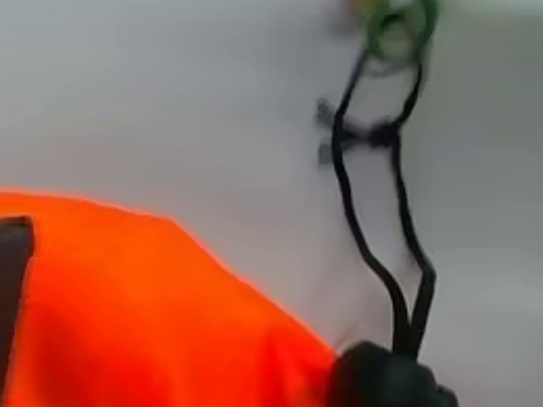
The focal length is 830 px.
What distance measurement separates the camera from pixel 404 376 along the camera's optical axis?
113 mm

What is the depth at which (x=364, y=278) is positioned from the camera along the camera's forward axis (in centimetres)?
17.2

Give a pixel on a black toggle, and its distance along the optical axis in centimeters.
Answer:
(391, 393), 11.2 centimeters

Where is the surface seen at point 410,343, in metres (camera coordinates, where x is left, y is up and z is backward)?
(-0.026, -0.026, -0.156)

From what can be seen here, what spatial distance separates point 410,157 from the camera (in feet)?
0.636

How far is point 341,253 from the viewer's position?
7.02 inches

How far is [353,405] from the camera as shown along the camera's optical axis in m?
0.114

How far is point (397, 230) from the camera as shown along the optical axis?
17.9 centimetres

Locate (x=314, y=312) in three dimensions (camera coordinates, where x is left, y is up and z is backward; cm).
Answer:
(-0.9, -2.2, -16.8)

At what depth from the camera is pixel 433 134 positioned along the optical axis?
0.198m

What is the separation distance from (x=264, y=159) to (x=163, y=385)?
0.295ft

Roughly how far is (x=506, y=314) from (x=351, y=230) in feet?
0.129

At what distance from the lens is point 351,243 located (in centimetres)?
18.0

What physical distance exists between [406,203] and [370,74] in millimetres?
48
